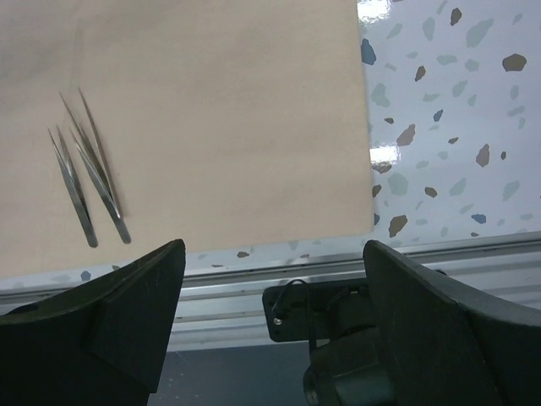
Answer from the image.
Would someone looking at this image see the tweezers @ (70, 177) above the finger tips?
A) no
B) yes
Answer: B)
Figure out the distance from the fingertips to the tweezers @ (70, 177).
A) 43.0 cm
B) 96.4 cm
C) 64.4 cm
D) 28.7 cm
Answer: D)
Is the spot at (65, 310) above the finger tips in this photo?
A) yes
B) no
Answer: B)
